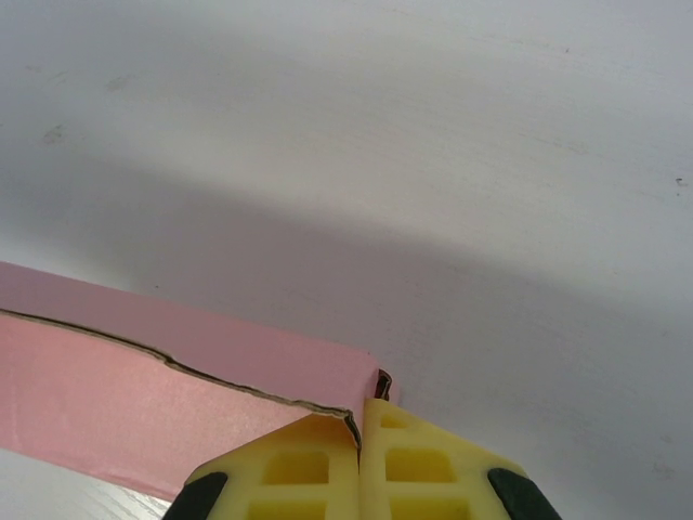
What's the distance between pixel (650, 178) and pixel (390, 275)? I need it in mm. -> 138
What's the distance between pixel (467, 277) and pixel (113, 65)? I need it in mm. -> 270
What's the distance between pixel (262, 452) and pixel (563, 67)? I need it in mm. -> 253
Estimate the camera's range to pixel (113, 65). I need it in mm. -> 283
Camera-to-pixel (563, 67) range? I need it in mm. -> 233
What is the depth value of pixel (467, 277)? I need it in mm. -> 206
